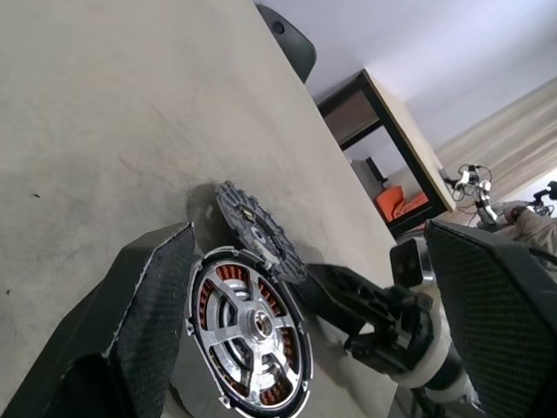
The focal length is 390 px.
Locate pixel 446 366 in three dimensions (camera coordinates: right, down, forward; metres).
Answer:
(0.124, 0.117, 0.286)

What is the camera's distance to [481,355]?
0.258ft

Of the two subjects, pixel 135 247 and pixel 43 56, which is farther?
pixel 43 56

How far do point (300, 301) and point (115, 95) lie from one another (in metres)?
0.197

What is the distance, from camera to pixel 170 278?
8.6 centimetres

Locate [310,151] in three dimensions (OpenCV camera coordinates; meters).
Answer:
(0.044, -0.079, 0.529)

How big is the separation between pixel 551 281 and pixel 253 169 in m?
0.299

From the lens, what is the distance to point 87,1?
0.264m

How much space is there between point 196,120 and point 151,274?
0.254 m

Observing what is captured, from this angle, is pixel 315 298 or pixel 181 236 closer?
pixel 181 236

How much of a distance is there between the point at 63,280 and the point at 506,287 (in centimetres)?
15.2

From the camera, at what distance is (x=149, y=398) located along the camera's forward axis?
0.234 feet

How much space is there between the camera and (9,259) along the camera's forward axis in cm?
13.9

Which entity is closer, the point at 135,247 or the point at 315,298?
the point at 135,247

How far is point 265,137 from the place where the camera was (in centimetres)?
41.9

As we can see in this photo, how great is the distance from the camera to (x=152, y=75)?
28.8 cm

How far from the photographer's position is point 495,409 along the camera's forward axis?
7.5 centimetres

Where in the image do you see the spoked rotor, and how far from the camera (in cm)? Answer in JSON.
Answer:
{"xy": [252, 325], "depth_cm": 20.4}
